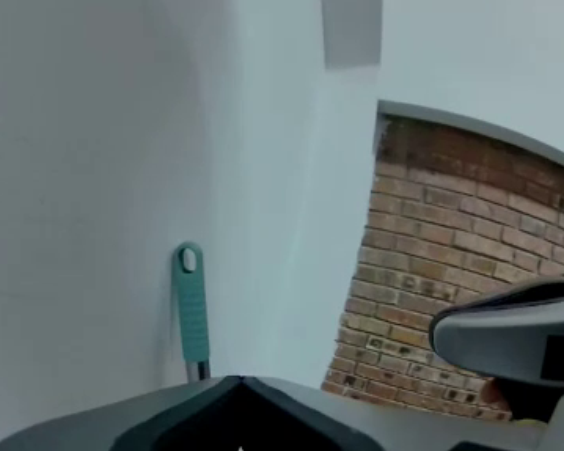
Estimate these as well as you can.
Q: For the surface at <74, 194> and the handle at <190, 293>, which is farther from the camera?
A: handle at <190, 293>
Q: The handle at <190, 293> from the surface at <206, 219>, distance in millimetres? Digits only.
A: 68
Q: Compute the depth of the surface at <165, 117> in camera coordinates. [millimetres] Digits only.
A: 134
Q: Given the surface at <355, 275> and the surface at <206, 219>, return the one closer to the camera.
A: surface at <206, 219>
